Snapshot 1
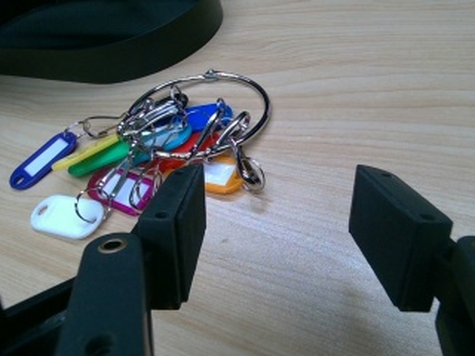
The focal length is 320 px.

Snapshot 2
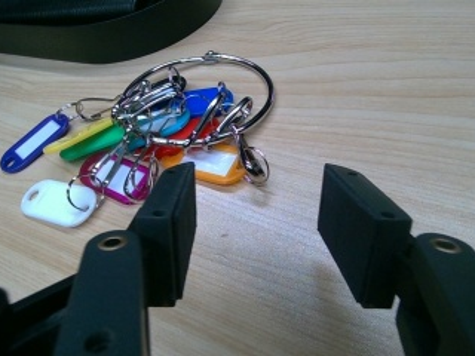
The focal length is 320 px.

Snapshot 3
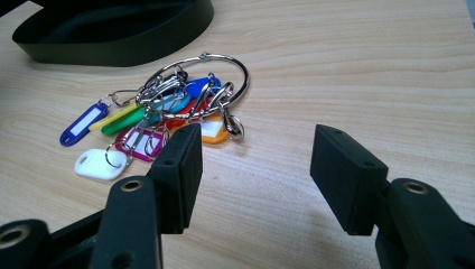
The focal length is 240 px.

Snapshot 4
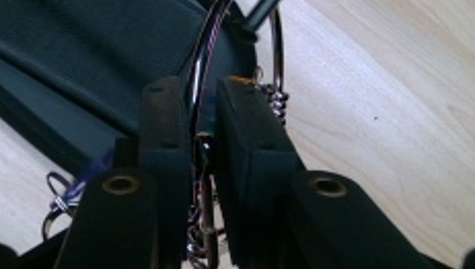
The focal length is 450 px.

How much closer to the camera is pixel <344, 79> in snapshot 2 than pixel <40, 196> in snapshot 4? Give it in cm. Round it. 11
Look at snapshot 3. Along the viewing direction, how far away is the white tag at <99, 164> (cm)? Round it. 17
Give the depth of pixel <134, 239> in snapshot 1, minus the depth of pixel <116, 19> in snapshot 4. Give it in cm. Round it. -22
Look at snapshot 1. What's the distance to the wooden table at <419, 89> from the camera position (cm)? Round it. 18
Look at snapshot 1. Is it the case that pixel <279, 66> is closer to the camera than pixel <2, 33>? yes
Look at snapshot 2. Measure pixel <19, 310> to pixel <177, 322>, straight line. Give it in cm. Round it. 7
